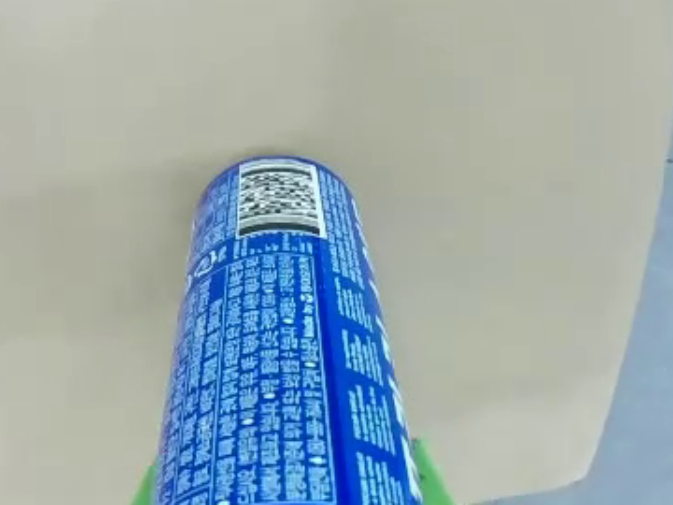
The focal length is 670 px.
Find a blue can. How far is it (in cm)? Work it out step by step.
Location: (277, 361)
Edge pixels: (167, 411), (404, 418)
Span in pixels = √((404 - 167)² + (418 - 411)²) = 237 px
Real span ≈ 5.3 cm
Depth = focal length · real span / span in pixels = 670 · 5.3 / 237 = 15.0 cm
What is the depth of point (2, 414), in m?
0.26
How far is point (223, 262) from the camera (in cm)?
17.6
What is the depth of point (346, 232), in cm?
19.3
